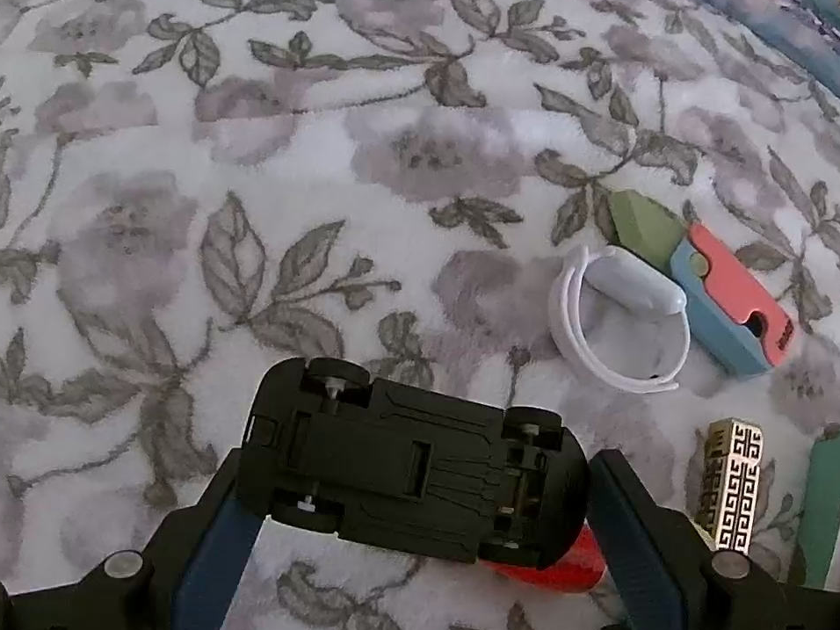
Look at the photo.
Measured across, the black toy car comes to 33 mm.
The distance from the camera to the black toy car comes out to 101 mm.
